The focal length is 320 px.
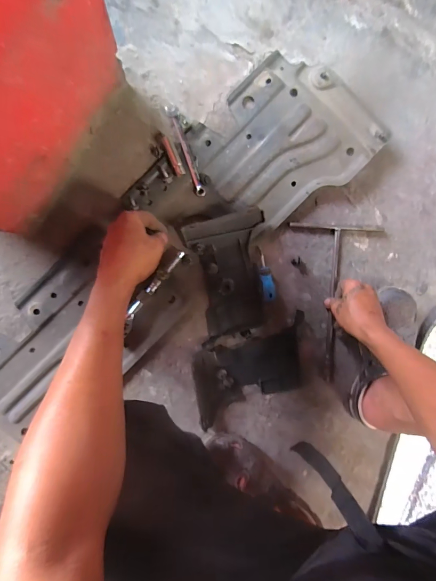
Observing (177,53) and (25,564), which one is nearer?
(25,564)

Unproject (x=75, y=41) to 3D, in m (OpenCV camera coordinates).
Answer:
(-0.157, -0.276, 0.358)

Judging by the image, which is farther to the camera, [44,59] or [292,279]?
[292,279]

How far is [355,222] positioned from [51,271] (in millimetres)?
552

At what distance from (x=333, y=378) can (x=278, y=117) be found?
0.50m

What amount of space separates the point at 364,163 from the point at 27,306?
0.64 metres

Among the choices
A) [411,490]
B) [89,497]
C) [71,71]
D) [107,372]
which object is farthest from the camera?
[411,490]

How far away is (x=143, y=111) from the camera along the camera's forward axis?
55.1 centimetres

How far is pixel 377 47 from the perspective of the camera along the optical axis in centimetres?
58.4

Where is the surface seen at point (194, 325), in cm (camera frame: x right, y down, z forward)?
(-4.2, 6.4, 59.0)

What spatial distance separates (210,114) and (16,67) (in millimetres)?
328

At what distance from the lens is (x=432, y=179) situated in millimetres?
619

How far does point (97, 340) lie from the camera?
322mm

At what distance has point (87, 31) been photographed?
14.48 inches

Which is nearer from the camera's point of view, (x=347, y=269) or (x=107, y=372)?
(x=107, y=372)

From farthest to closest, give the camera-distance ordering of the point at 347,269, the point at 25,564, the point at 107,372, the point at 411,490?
1. the point at 411,490
2. the point at 347,269
3. the point at 107,372
4. the point at 25,564

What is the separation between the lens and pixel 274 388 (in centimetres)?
62.5

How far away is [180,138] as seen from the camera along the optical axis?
555 mm

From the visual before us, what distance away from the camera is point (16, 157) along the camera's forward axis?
379 millimetres

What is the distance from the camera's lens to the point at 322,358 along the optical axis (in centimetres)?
62.7

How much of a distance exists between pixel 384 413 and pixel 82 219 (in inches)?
24.85

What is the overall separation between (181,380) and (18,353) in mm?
285

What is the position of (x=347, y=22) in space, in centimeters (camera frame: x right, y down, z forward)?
(23.1, -47.6, 57.4)
